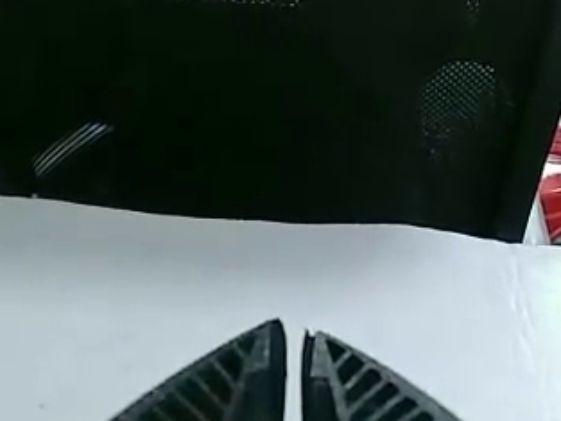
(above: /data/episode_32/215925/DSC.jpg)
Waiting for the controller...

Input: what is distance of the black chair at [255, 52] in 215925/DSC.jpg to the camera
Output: Roughly 20.2 in.
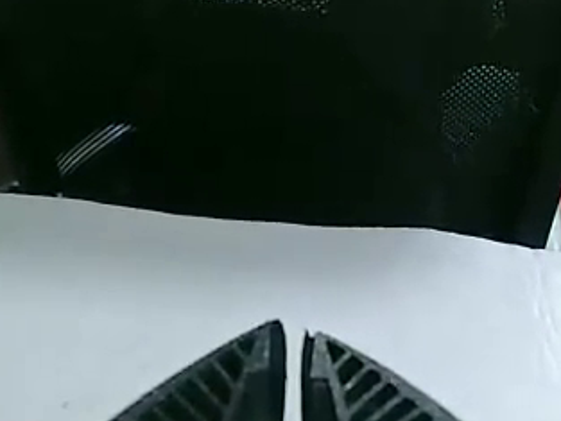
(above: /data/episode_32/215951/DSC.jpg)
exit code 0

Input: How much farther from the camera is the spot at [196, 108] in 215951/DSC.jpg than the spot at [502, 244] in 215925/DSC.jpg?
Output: 3.7 in.
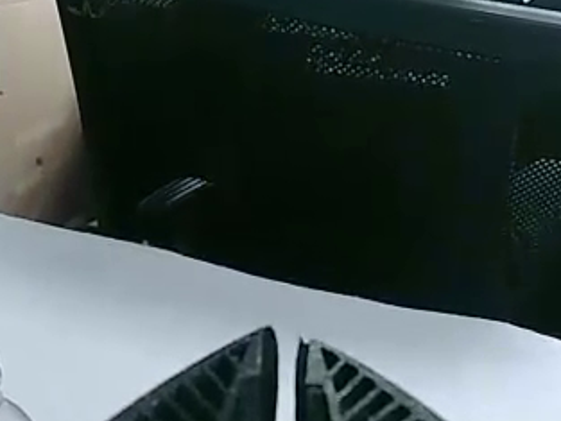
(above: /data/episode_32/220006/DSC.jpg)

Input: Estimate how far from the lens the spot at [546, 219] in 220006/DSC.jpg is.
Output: Roughly 21.3 in.
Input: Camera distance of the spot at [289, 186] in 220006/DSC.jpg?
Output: Roughly 22.2 in.
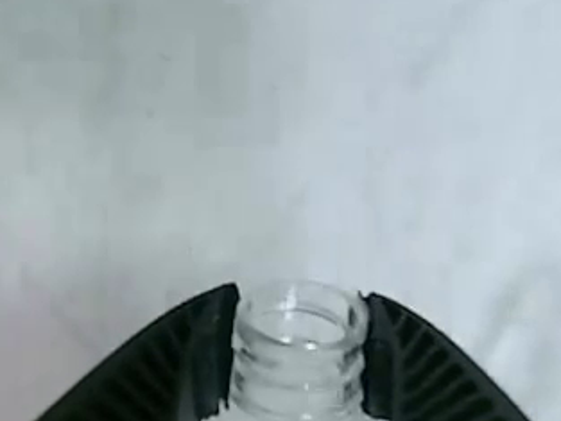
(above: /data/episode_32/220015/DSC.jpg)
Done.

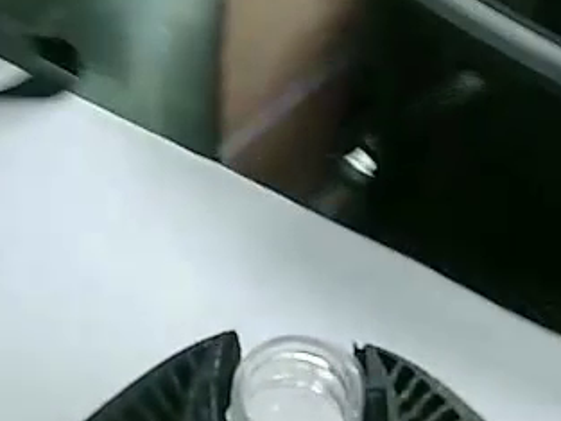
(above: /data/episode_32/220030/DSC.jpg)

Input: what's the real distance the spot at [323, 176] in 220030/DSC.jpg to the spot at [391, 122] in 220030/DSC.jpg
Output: Roughly 42.5 in.
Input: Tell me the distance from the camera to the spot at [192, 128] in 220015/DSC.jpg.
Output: Roughly 6.1 in.
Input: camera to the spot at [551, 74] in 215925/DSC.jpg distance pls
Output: Roughly 20.1 in.
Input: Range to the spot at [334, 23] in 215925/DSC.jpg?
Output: Roughly 19.2 in.
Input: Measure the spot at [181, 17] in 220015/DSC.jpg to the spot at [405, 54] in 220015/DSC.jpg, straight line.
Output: Roughly 1.6 in.
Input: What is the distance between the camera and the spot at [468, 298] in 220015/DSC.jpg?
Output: Roughly 6.5 in.
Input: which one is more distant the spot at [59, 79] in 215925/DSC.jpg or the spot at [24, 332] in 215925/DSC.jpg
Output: The spot at [59, 79] in 215925/DSC.jpg.
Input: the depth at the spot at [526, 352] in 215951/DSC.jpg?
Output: Roughly 14.8 in.
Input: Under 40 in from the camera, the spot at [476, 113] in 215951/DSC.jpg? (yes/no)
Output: Yes.
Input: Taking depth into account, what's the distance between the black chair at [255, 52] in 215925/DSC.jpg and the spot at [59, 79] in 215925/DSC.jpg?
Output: Roughly 6.0 in.
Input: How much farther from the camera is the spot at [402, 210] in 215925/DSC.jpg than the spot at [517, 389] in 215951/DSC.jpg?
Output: 9.7 in.
